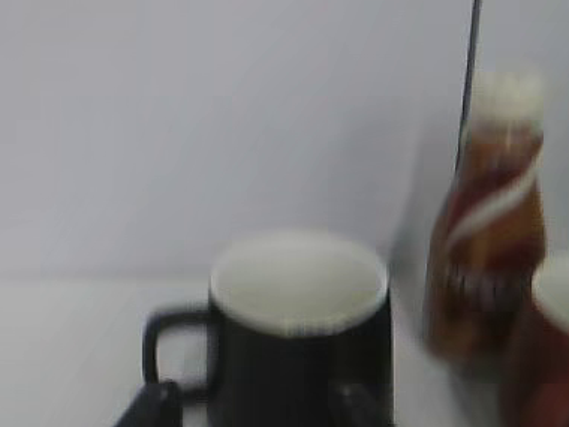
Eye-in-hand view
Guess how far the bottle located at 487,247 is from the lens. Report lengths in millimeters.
362 millimeters

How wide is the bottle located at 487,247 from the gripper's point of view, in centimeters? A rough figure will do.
5 centimeters

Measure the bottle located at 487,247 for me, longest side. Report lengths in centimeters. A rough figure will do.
15 centimeters

